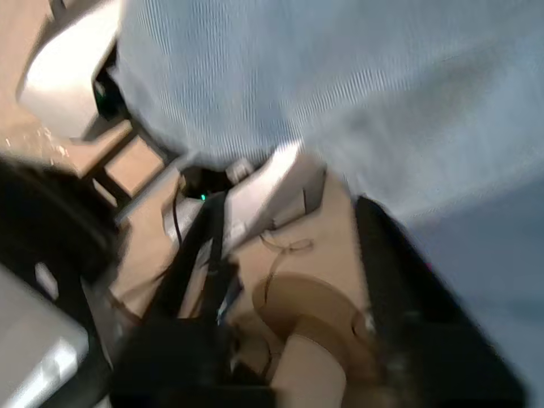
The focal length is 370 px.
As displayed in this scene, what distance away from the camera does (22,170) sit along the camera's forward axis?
35.6cm

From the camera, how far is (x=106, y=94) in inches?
26.01

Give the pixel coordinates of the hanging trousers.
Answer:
(266, 73)

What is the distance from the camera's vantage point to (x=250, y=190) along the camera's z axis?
0.659m

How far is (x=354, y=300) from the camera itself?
1.140 m

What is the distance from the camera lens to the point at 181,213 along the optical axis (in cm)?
78.6

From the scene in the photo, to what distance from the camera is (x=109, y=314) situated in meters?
0.289
